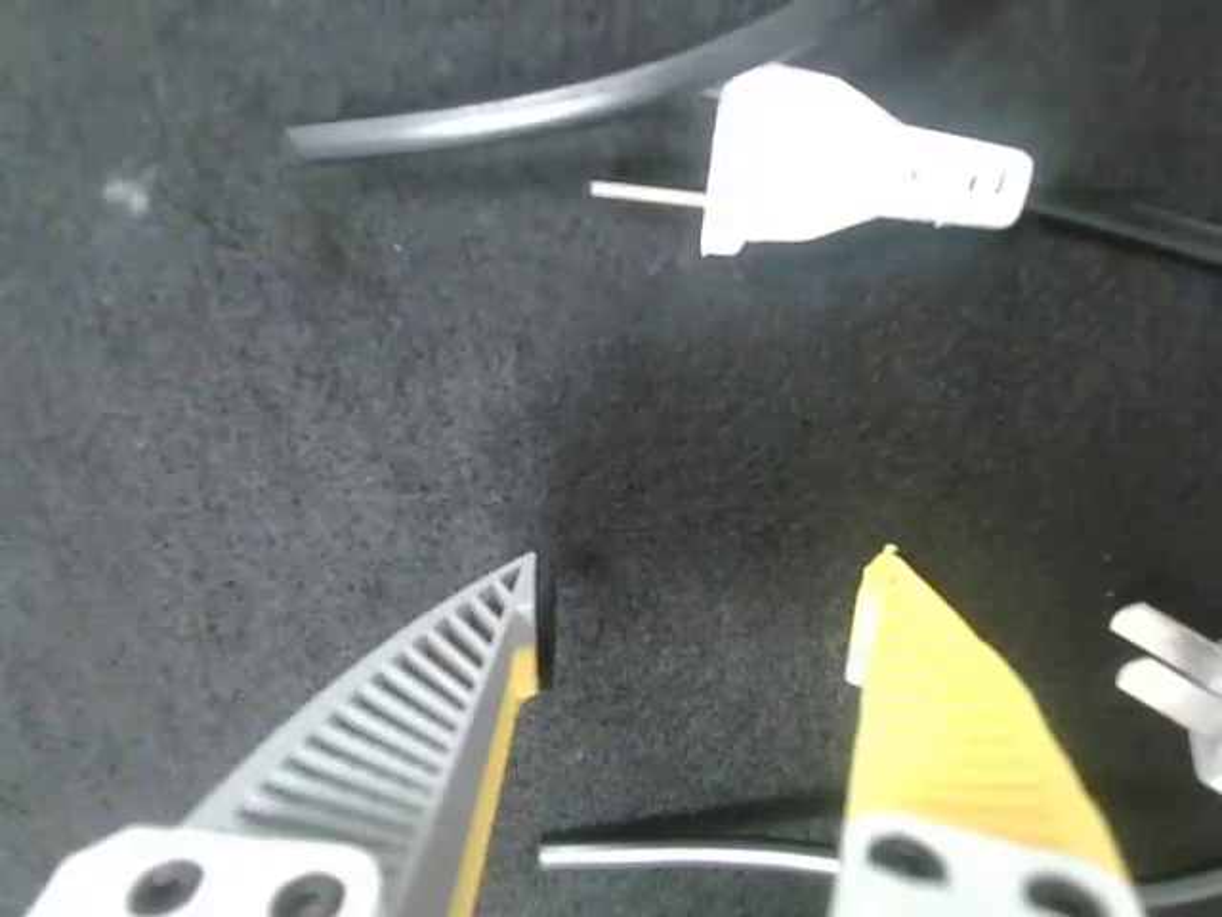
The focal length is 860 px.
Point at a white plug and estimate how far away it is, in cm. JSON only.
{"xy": [812, 161], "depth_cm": 10.2}
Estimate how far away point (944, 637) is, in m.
0.103
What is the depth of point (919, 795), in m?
0.081
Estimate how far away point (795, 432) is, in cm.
12.1
